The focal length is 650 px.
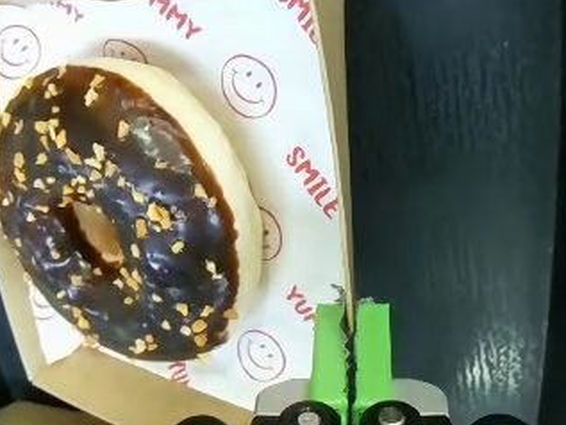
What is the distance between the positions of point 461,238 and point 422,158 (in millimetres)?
33

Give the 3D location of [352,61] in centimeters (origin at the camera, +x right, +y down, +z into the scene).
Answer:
(2.1, -4.7, 19.7)

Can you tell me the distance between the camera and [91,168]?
0.161 m

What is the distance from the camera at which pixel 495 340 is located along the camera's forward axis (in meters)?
0.232

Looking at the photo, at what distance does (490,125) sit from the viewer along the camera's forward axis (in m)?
0.197

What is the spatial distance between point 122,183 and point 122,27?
0.134 ft

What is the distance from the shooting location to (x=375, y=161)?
21.0 cm

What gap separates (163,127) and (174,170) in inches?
0.41

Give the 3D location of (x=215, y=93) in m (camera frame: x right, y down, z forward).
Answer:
(-0.017, -0.030, 0.160)

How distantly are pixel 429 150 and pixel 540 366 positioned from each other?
0.101m

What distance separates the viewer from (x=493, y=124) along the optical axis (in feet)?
0.646

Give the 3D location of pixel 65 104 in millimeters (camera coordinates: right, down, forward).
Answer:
(-56, -27, 158)

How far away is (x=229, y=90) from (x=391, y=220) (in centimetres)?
8.5

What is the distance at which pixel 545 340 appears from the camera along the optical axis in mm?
228

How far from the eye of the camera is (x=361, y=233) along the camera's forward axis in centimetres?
22.3

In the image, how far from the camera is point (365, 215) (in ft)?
0.720

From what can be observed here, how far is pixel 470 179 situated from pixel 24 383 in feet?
0.753

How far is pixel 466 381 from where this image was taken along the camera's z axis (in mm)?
243
